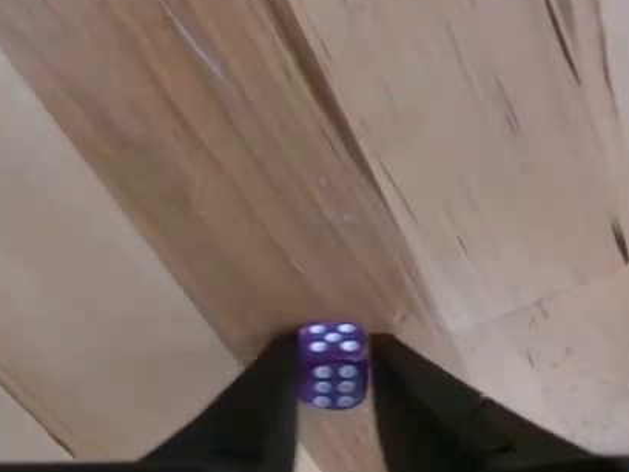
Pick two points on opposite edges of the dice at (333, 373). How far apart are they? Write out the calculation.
Real size ≈ 1.8 cm
Endpoints: (333, 321), (333, 409)
Apparent size = 409 - 321 = 88 px
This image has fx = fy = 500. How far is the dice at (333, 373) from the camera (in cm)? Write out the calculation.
Depth = focal length · real size / apparent size = 500 · 1.8 / 88 = 10.2 cm
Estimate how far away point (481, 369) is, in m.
0.112
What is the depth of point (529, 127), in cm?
8.6
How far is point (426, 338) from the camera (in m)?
0.108
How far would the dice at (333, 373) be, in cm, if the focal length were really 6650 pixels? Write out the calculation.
Depth = focal length · real size / apparent size = 6650 · 1.8 / 88 = 136.0 cm
